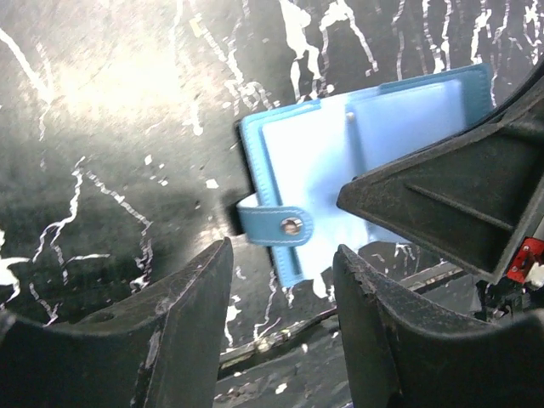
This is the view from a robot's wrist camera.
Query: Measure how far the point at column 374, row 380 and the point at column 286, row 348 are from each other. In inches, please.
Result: approx. 6.6 inches
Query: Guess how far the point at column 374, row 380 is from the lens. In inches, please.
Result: approx. 3.1 inches
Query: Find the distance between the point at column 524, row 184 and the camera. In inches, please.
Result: approx. 5.6 inches
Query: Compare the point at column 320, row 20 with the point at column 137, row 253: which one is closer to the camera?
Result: the point at column 137, row 253
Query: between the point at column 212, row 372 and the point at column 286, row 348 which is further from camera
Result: the point at column 286, row 348
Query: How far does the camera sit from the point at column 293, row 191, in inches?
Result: approx. 8.3 inches
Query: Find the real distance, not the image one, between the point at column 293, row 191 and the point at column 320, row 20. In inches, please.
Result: approx. 4.2 inches
